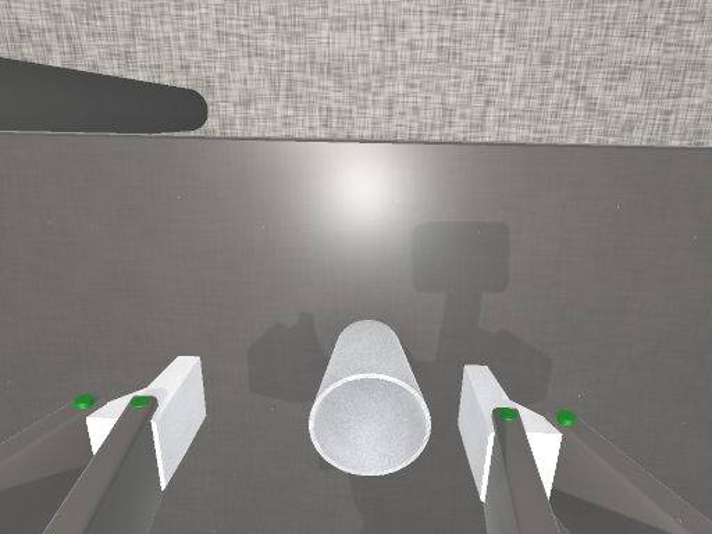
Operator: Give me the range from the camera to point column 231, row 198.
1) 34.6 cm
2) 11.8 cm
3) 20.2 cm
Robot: 1) 34.6 cm
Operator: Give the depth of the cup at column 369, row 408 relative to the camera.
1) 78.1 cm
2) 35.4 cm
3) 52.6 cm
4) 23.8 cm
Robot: 2) 35.4 cm
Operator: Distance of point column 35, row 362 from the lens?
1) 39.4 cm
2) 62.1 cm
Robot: 1) 39.4 cm
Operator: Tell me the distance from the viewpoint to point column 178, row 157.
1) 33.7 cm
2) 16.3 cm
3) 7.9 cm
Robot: 1) 33.7 cm
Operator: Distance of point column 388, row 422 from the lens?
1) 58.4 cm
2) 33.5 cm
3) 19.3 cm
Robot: 2) 33.5 cm
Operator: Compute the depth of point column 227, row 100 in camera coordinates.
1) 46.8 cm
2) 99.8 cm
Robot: 2) 99.8 cm
